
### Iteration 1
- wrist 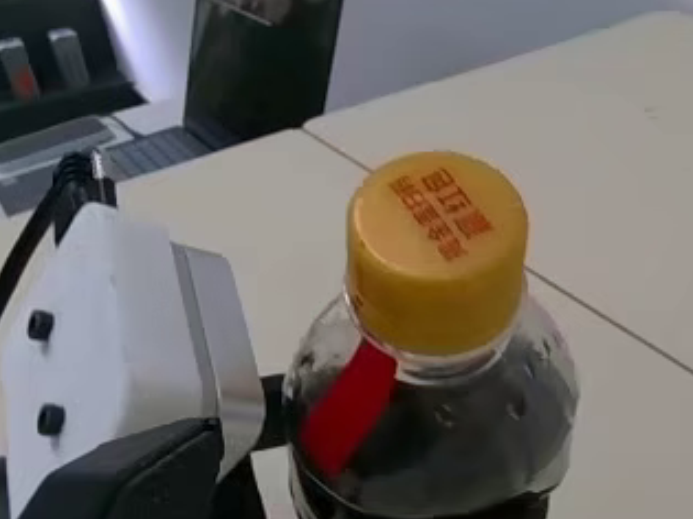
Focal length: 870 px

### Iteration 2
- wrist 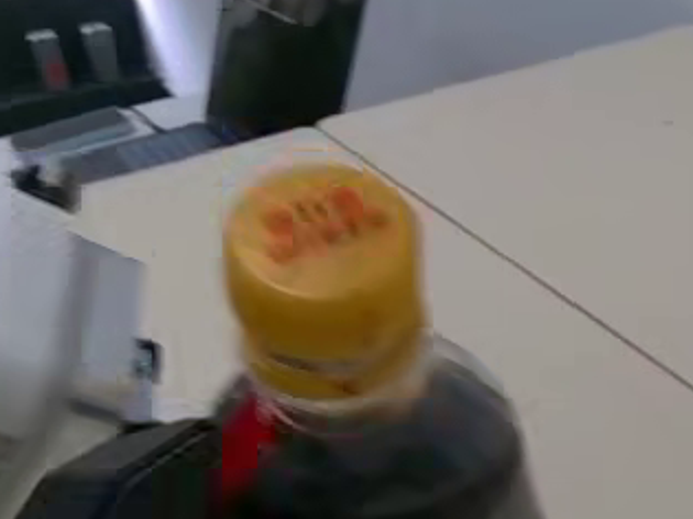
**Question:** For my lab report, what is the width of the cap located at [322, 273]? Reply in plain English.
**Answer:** The cap located at [322, 273] is approximately 2.7 cm in width.

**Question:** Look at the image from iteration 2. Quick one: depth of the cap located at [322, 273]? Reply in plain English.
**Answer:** The estimated depth of the cap located at [322, 273] from the camera is 11.7 cm.

